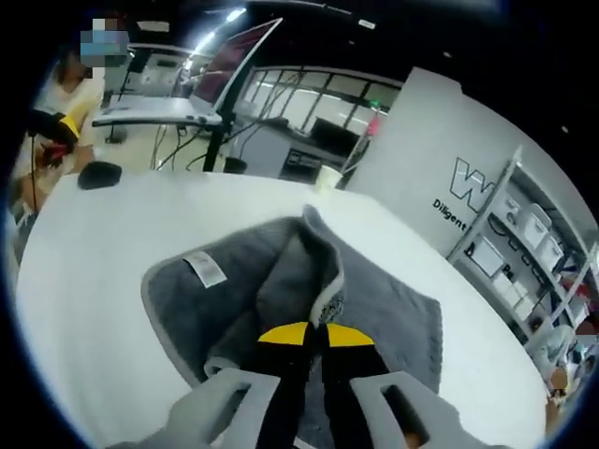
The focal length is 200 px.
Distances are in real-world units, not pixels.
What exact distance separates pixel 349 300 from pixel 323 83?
4.595 m

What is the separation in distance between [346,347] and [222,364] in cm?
10.0

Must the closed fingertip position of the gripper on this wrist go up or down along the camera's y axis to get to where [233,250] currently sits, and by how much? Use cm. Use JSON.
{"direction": "up", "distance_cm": 3.3}

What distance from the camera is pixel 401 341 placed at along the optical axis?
21.5 cm

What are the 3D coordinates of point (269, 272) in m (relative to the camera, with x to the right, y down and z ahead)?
(-0.051, 0.049, 0.237)

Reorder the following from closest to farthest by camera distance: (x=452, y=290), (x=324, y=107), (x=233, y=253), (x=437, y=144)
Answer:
(x=233, y=253) → (x=452, y=290) → (x=437, y=144) → (x=324, y=107)

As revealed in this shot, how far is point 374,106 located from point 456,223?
7.794 ft

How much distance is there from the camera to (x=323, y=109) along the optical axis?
138.20 inches

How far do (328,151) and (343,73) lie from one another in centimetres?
233.0

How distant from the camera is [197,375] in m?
0.104

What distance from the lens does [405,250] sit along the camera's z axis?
1.884 feet

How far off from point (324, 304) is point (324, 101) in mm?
4362

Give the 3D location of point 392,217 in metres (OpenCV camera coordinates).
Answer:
(0.382, -0.071, 0.864)

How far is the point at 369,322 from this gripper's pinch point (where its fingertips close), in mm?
134

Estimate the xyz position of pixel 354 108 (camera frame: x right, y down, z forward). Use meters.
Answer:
(0.812, -2.294, 3.093)

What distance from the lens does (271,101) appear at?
4358 millimetres

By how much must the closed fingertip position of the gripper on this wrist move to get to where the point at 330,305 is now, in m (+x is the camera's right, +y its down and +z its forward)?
(0.002, -0.008, -0.006)

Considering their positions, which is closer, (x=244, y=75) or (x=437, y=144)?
(x=244, y=75)

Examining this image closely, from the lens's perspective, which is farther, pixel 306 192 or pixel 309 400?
pixel 306 192

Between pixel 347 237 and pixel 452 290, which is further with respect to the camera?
pixel 452 290

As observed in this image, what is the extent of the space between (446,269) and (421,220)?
1.852 meters

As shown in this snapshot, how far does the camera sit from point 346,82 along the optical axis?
3.073 m

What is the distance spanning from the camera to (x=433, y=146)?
1966 millimetres

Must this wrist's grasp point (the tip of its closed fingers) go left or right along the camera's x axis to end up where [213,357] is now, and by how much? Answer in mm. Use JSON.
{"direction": "left", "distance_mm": 88}

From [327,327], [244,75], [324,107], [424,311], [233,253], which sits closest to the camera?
[327,327]

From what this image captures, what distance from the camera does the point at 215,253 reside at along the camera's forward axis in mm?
218

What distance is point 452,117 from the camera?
170.3cm
